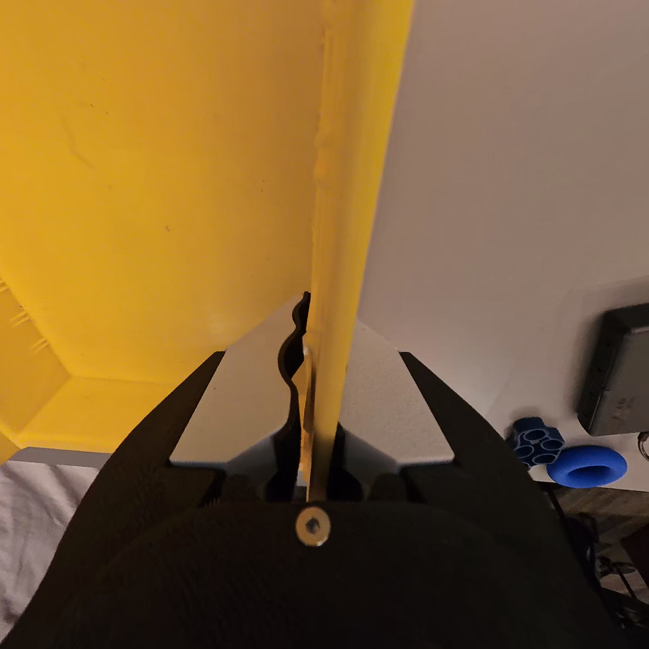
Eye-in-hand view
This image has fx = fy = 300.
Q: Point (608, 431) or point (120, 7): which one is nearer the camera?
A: In this photo, of point (608, 431) and point (120, 7), the one closer to the camera is point (120, 7).
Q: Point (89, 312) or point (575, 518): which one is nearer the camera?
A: In this photo, of point (89, 312) and point (575, 518), the one closer to the camera is point (89, 312).
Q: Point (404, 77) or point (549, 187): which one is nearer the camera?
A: In this photo, of point (404, 77) and point (549, 187), the one closer to the camera is point (404, 77).
